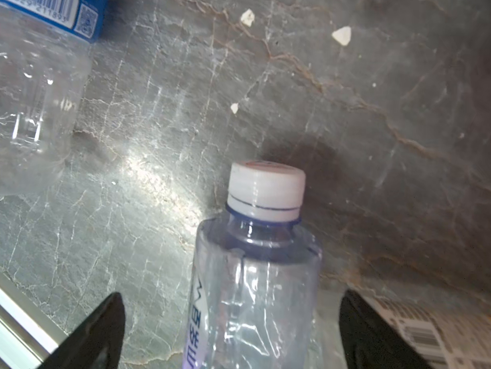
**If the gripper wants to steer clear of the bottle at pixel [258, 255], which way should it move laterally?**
Left

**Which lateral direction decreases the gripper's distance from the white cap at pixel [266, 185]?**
Right

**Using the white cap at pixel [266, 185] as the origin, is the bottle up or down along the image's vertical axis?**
Down

